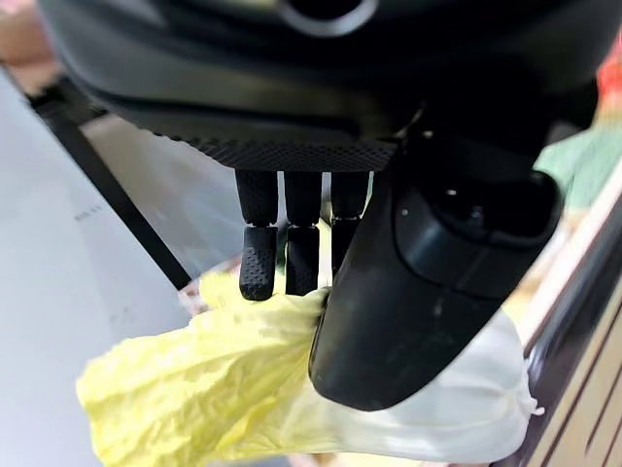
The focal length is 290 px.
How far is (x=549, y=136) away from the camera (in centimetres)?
5.3

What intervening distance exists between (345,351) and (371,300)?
0.022 meters

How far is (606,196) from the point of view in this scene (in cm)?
34.6

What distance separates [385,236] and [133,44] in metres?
0.052

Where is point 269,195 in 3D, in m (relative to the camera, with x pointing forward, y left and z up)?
(0.136, 0.025, 0.023)

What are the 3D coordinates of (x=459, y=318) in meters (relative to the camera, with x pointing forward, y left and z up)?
(0.063, -0.029, -0.016)

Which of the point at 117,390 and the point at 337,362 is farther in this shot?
the point at 117,390

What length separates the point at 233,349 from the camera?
0.107 metres

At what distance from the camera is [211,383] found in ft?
0.349

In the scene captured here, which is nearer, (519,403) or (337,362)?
(337,362)

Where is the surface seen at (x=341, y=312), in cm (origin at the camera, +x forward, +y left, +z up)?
(8.0, -0.5, -1.8)

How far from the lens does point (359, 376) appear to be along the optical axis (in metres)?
0.084

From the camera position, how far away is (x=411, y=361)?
0.075 meters

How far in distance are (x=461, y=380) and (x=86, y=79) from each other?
14.4cm

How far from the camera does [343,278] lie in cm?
8.0

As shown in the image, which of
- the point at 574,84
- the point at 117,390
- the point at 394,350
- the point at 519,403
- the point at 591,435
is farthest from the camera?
the point at 591,435

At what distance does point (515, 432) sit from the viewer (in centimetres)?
12.8

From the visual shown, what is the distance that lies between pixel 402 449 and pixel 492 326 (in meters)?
0.062

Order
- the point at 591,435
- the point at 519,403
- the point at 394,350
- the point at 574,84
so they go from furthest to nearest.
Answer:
1. the point at 591,435
2. the point at 519,403
3. the point at 394,350
4. the point at 574,84

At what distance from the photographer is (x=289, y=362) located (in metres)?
0.110

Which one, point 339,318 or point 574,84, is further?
point 339,318

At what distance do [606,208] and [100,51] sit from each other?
0.446 metres

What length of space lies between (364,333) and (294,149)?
51 millimetres
